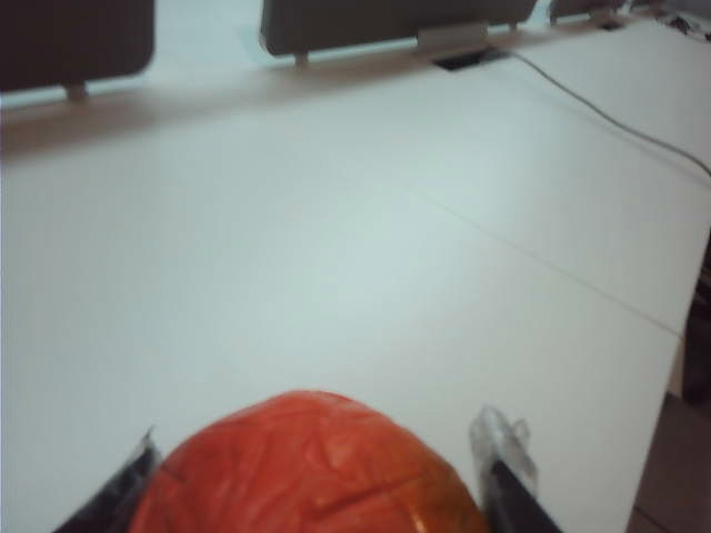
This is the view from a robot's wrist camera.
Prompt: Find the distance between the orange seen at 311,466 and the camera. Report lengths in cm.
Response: 7.7 cm.

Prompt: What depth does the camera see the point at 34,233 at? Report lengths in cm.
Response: 41.3 cm.

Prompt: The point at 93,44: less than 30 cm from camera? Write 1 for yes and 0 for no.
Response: 0

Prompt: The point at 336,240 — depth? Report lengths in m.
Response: 0.503 m.

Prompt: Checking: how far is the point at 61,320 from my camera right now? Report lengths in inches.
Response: 13.9 in.

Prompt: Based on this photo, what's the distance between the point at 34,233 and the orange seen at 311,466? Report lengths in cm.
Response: 43.0 cm.

